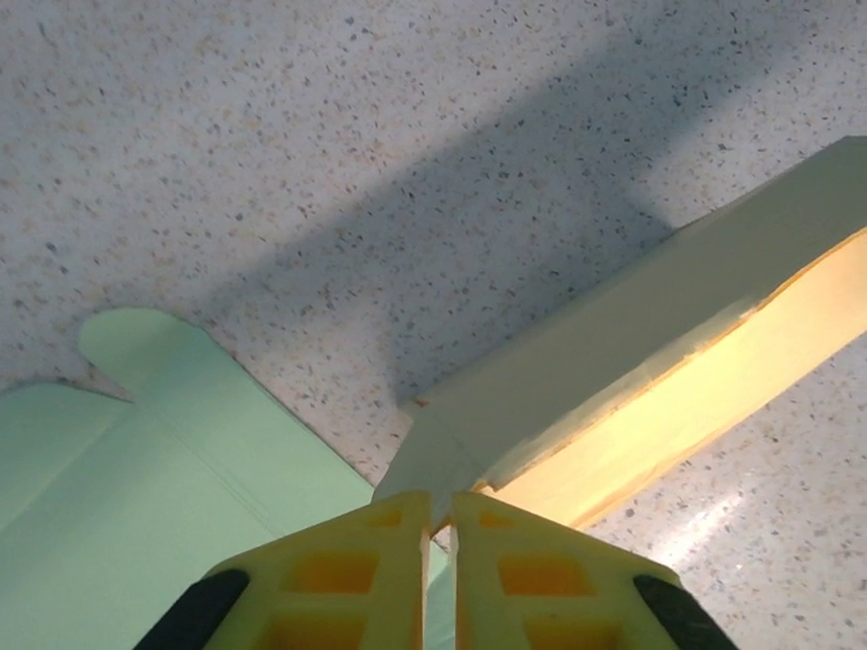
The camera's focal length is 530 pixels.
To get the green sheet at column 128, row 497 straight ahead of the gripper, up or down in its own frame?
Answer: down
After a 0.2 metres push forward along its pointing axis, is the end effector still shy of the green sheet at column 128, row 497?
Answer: no
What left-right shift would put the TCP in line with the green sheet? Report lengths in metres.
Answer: left by 0.127 metres
